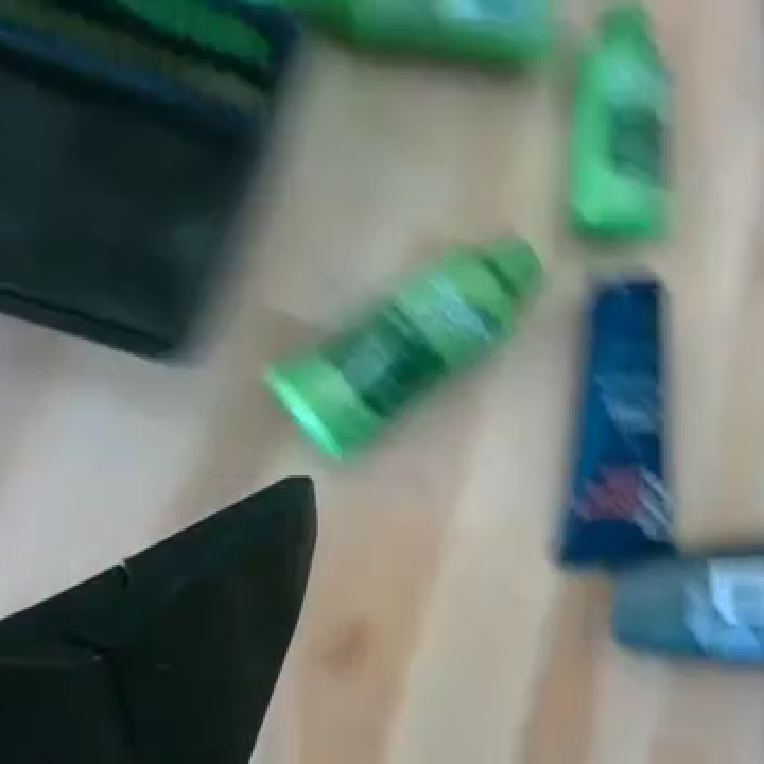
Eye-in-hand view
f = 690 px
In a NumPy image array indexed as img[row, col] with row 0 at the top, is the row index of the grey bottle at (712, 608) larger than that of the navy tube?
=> Yes.
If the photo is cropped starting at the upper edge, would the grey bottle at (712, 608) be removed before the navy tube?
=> No.
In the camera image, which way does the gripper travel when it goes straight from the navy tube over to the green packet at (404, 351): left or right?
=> Left.
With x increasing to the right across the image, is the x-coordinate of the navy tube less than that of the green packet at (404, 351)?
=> No.
